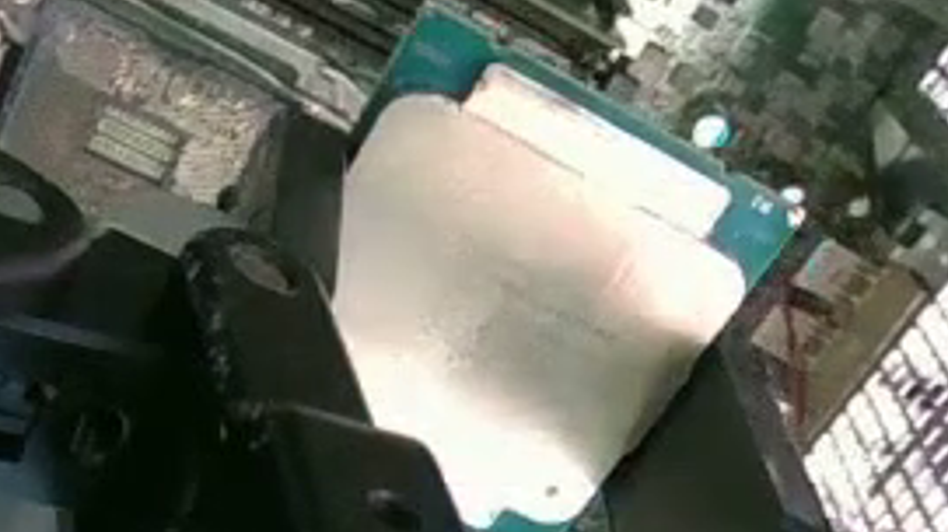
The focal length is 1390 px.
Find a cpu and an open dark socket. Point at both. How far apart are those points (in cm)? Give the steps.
Cpu: at (540, 320), depth: about 14.5 cm
Open dark socket: at (120, 96), depth: about 31.2 cm
Offset in the image plane: about 9.7 cm
Depth offset = 31.2 - 14.5 = 16.7 cm
Total distance = sqrt(offset in the image plane^2 + depth offset^2) = sqrt(9.7^2 + 16.7^2) = 19.3 cm
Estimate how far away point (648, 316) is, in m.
0.145
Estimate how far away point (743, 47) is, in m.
0.307
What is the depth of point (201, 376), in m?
0.101
